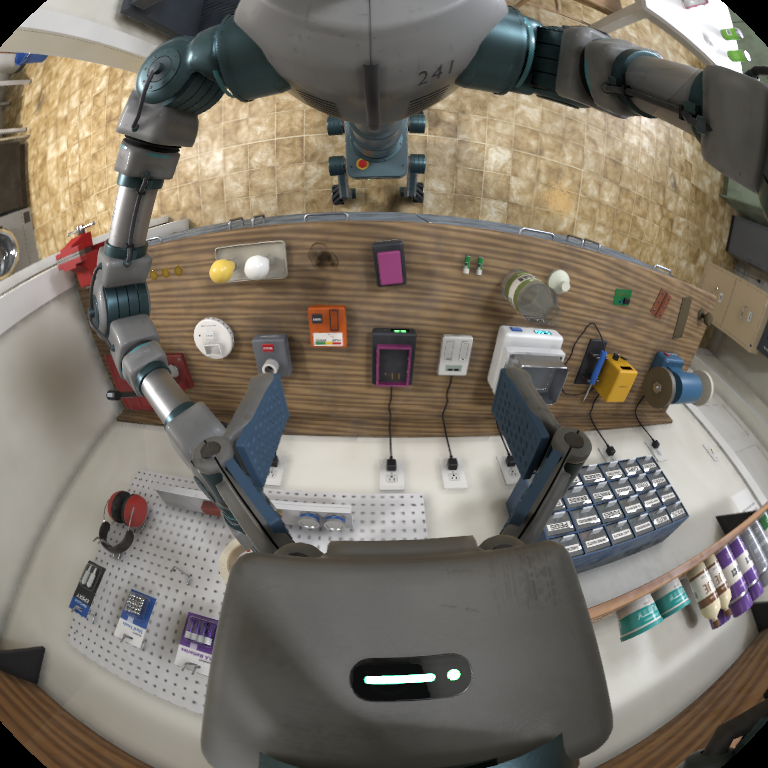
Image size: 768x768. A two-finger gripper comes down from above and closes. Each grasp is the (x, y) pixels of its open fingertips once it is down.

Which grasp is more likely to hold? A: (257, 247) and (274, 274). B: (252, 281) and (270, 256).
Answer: B

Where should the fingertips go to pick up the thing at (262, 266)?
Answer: [[249, 253], [267, 279]]

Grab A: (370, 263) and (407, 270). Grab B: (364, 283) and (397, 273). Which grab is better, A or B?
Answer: A

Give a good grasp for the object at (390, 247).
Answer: [[370, 264], [407, 261]]

